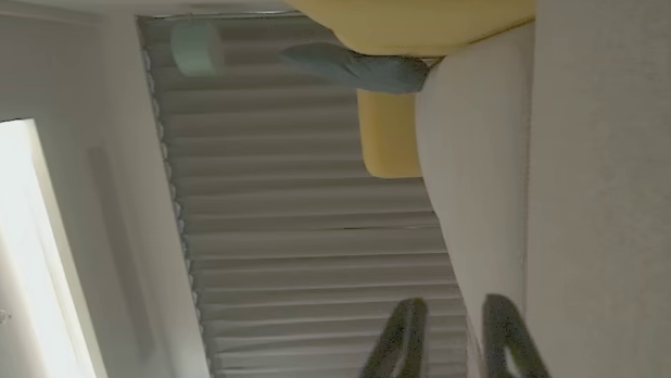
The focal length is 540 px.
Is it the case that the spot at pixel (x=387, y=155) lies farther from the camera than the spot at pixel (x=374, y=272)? no
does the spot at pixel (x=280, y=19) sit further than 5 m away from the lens no
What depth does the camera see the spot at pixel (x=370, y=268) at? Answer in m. 4.15 m
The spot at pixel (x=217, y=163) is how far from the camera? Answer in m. 4.13 m
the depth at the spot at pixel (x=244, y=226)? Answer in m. 4.20 m
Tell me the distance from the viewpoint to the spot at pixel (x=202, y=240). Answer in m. 4.27 m
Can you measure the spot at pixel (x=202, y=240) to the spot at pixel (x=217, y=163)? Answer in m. 0.60 m
